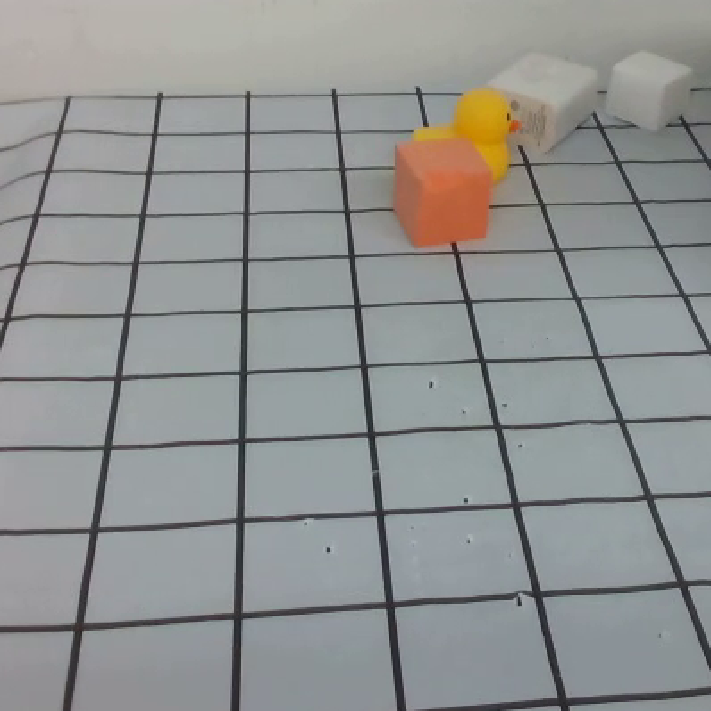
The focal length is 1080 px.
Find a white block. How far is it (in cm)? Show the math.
Pixel: (554, 92)
Edge pixels: (518, 62), (574, 127)
Apparent size = √((574 - 518)² + (127 - 62)²) = 86 px
Real size ≈ 4.8 cm
Distance from the camera = focal length · real size / apparent size = 1080 · 4.8 / 86 = 60.3 cm
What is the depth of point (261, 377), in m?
0.431
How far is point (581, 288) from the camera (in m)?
0.486
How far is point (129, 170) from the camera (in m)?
0.554
